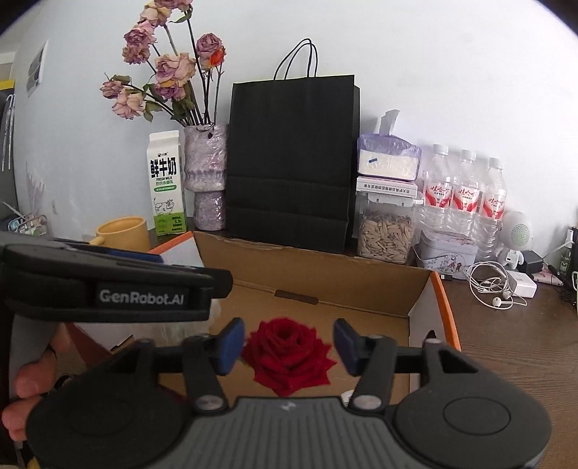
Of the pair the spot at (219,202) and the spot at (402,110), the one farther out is the spot at (219,202).
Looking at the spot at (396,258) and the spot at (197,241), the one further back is the spot at (396,258).
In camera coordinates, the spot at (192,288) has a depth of ten centimetres.
